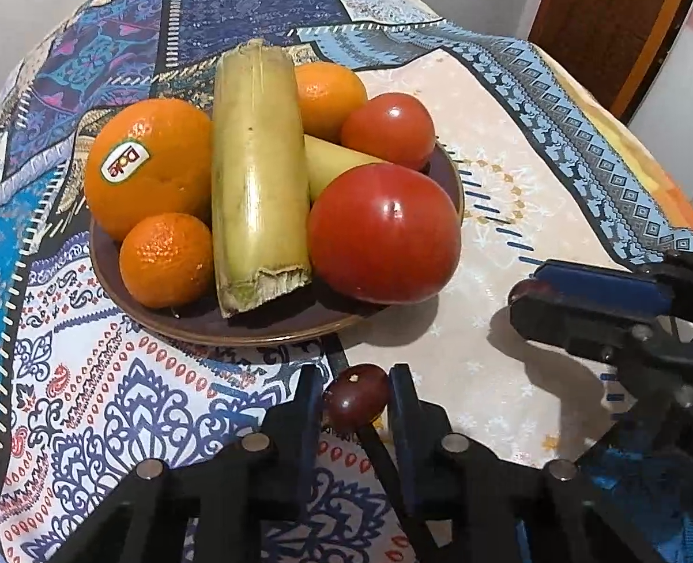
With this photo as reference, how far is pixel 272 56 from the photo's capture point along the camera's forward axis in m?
0.12

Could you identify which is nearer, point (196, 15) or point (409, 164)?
point (409, 164)

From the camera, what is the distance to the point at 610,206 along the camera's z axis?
7.06 inches

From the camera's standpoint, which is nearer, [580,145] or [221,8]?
[580,145]

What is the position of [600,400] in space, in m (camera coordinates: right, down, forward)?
(0.107, 0.050, 0.115)

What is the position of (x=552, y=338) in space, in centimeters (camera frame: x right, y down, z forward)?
(7.1, 2.0, 10.8)

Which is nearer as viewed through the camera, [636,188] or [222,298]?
[222,298]

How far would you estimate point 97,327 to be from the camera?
0.442 ft

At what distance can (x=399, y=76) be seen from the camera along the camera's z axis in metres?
0.24

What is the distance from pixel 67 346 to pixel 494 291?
7.99 inches

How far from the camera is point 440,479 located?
0.07 meters

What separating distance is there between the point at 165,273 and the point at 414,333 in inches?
3.77

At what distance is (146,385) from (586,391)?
0.18 m

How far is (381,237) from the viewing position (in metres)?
0.10

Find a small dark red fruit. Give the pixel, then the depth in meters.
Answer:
[356, 396], 0.109 meters

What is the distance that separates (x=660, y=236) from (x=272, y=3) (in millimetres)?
459

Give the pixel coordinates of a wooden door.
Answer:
[622, 0]

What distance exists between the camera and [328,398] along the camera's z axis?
11.0 cm

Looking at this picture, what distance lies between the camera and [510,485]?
6.2 cm

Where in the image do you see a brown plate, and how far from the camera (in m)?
(300, 326), 0.117 m
